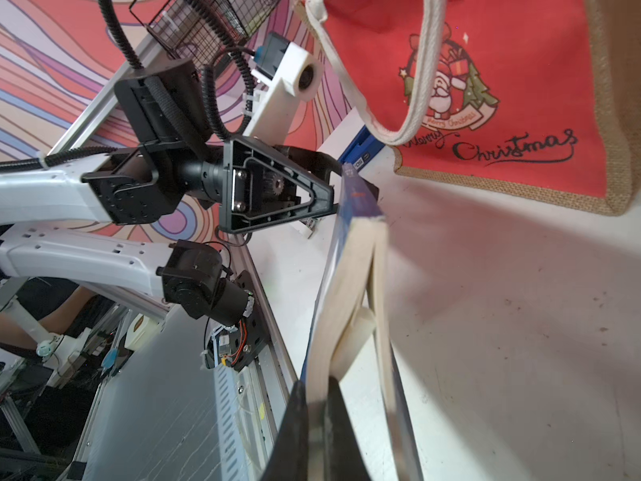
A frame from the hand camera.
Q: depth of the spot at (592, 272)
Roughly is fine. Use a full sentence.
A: In this image, the depth of the spot at (592, 272) is roughly 20 cm.
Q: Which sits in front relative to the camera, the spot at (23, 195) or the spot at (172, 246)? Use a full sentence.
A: Depth-wise, of the spot at (23, 195) and the spot at (172, 246), the nearer is the spot at (23, 195).
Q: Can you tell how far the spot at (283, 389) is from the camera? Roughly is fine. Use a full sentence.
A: The camera is separated from the spot at (283, 389) by 33 cm.
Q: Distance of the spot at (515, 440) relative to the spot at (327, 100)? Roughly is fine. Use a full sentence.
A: Between the spot at (327, 100) and the spot at (515, 440), the distance is 72 cm.
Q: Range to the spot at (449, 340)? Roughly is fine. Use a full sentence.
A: From the lens, the spot at (449, 340) is about 24 cm away.
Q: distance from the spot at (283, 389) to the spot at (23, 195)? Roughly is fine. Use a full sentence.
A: The actual distance between the spot at (283, 389) and the spot at (23, 195) is close to 35 cm.
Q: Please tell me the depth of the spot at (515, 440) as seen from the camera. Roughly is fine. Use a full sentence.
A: The spot at (515, 440) lies at roughly 18 cm from the camera.
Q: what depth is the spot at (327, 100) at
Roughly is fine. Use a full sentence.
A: The estimated depth of the spot at (327, 100) from the camera is 72 cm.
